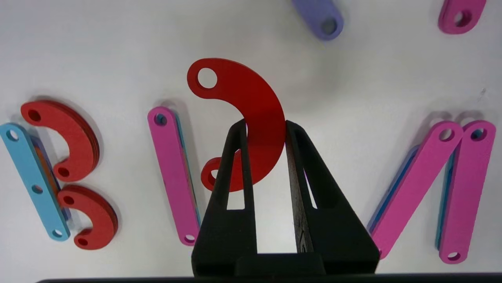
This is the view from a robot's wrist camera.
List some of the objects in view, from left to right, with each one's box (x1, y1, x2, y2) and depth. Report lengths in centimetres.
1. light blue flat bar: [0, 123, 70, 241], 19.9 cm
2. pink flat bar: [147, 107, 200, 246], 18.9 cm
3. purple flat bar: [292, 0, 344, 41], 14.9 cm
4. pink flat bar: [371, 121, 464, 259], 17.2 cm
5. pink flat bar: [438, 0, 486, 34], 14.7 cm
6. pink flat bar: [439, 121, 496, 264], 17.1 cm

